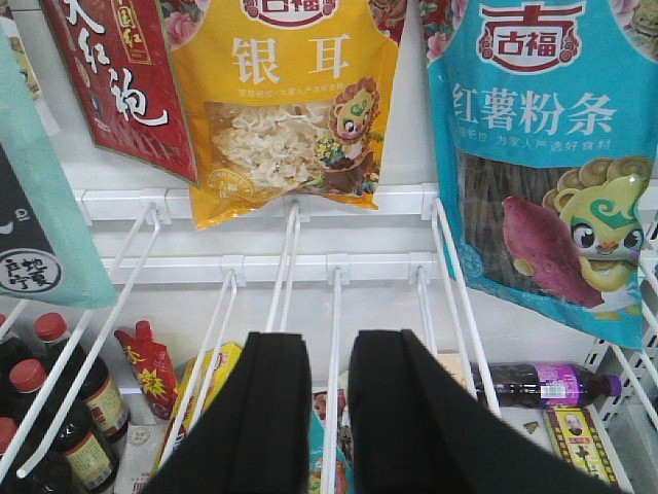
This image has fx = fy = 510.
Input: For this image, determine the depth of the spot at pixel (547,187). I need it in cm. Answer in JSON.
Output: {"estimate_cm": 40.1}
Input: The spot at pixel (308,199) is how far from the camera? I need it in cm. Answer in JSON.
Output: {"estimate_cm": 51.7}
Input: Is the spot at pixel (205,18) less than 20 cm out from the lens? Answer in JSON.
Output: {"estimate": false}
Input: Which has the larger depth value, the spot at pixel (468,471) or the spot at pixel (516,297)? Answer in JSON.
Output: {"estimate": "spot at pixel (516,297)"}
Input: Need depth of the spot at pixel (423,26) from the camera. I need it in cm. Answer in JSON.
Output: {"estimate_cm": 42.4}
Input: If I'm looking through this camera, how far away is the spot at pixel (541,305)? I need it in cm. Answer in JSON.
Output: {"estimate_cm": 47.3}
Input: Between the spot at pixel (468,471) and the spot at pixel (308,199), what's the distance? I need it in cm. Answer in JSON.
Output: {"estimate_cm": 45.8}
